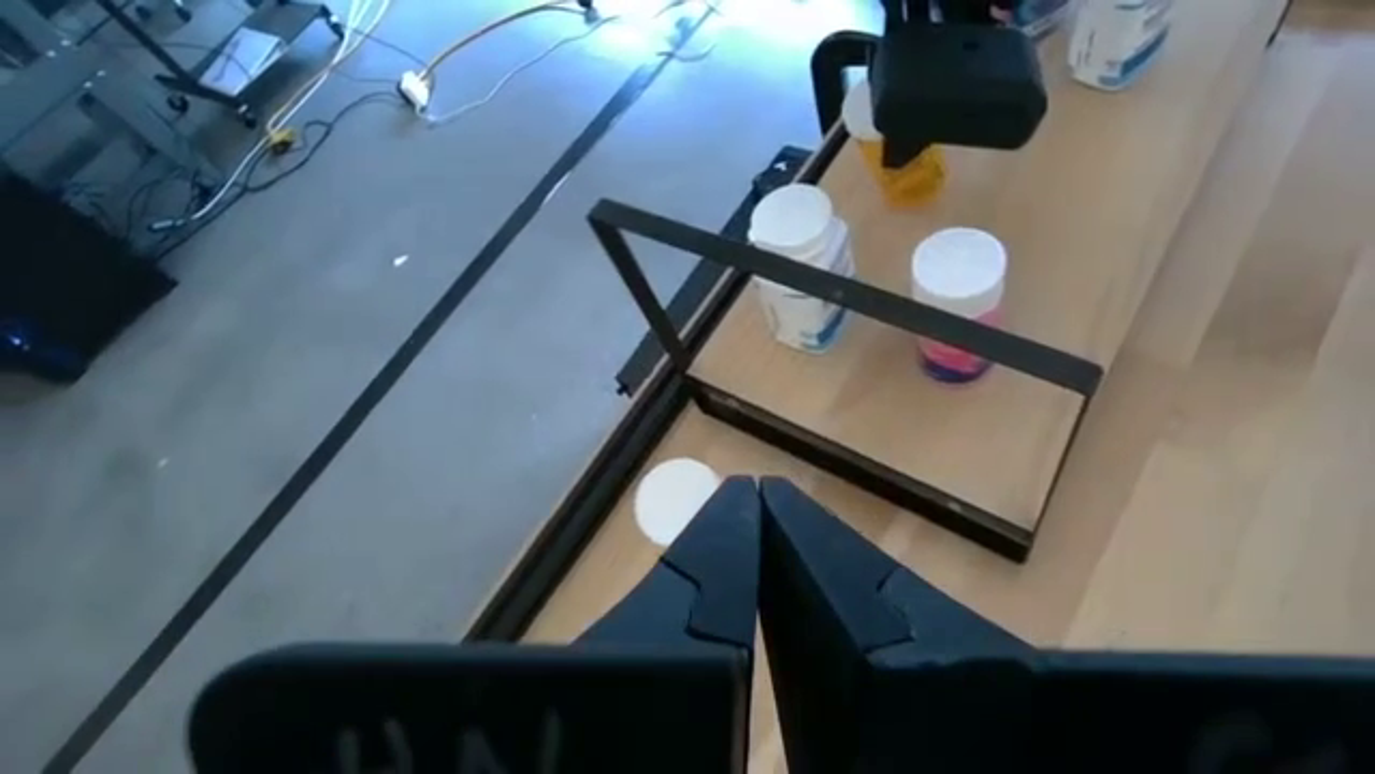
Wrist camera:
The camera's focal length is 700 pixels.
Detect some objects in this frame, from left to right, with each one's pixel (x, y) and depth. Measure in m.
white power strip: [413, 87]; 2.233 m
black metal frame: [660, 400]; 0.427 m
white round lid: [675, 491]; 0.347 m
white round lid: [795, 216]; 0.321 m
white pill bottle: [800, 222]; 0.319 m
white round lid: [963, 269]; 0.290 m

